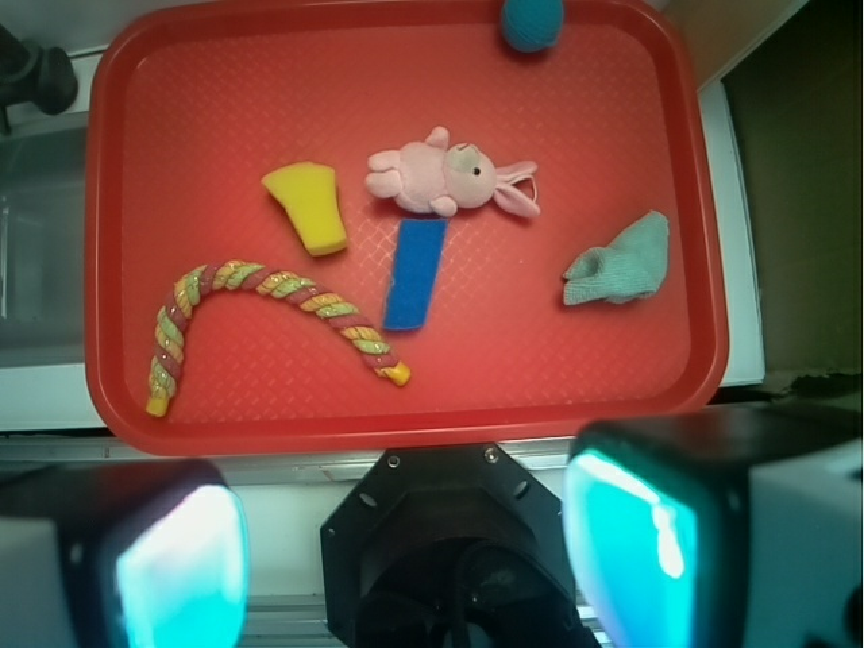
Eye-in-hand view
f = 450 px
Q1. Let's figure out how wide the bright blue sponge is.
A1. ~2.9cm

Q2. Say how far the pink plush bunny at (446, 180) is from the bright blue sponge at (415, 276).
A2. ~6.3cm

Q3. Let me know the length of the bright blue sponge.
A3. ~7.3cm

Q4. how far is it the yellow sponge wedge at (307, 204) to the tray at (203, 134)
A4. ~9.7cm

